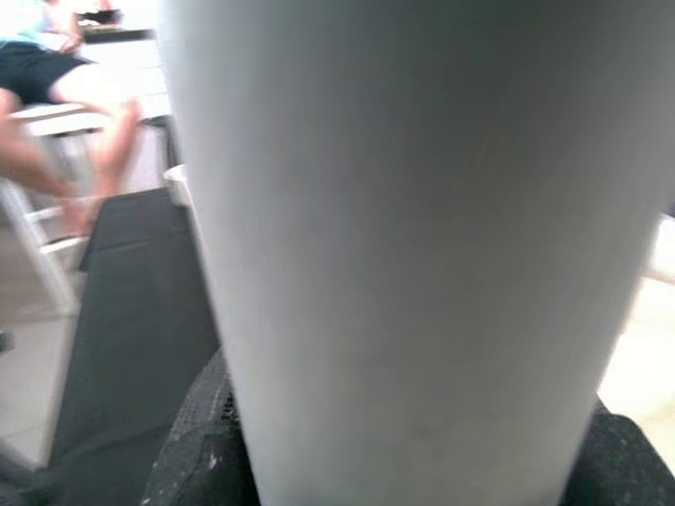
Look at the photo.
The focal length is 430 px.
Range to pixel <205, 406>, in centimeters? 6.4 cm.
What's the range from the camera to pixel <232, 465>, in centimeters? 6.0 cm.
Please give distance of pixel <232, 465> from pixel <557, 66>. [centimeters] 6.3 cm.
